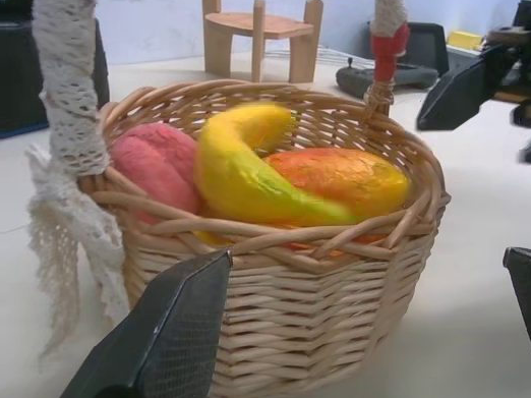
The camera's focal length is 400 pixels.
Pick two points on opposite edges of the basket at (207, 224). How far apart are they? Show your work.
Actual size ~ 15.4 cm
Edge pixels: (79, 184), (413, 290)
Size in pixels = sqrt((413 - 79)**2 + (290 - 184)**2) = 350 px
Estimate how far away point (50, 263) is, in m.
0.17
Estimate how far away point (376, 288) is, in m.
0.17
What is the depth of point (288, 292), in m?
0.15
